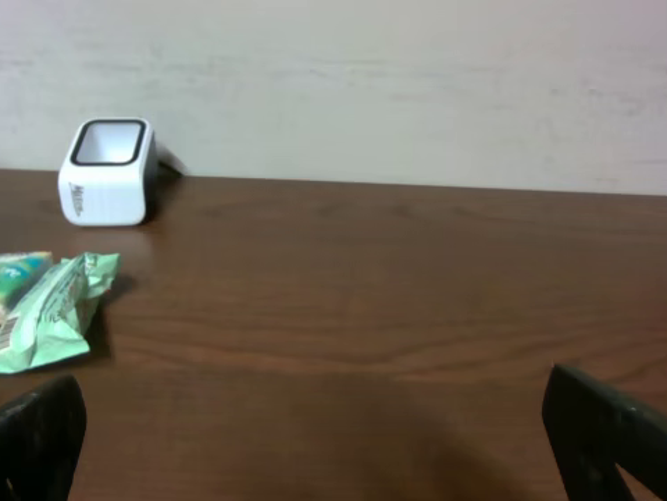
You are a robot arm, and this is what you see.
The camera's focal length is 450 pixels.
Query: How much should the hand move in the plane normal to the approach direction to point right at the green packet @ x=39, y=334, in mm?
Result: The gripper should go 178 millimeters to the left and 104 millimeters down.
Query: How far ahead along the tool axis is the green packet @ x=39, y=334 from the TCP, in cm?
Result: It's 17.4 centimeters.
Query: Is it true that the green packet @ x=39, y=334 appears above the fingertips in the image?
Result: Yes.
